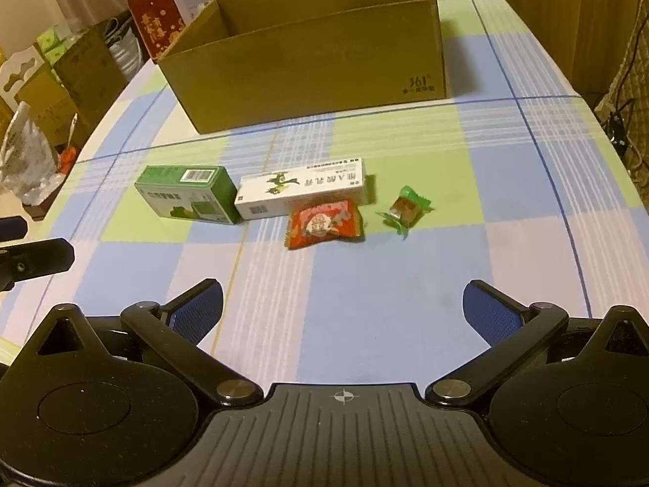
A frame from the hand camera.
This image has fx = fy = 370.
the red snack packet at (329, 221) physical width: 33 millimeters
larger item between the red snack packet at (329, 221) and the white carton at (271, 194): The white carton
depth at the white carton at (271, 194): 346 millimeters
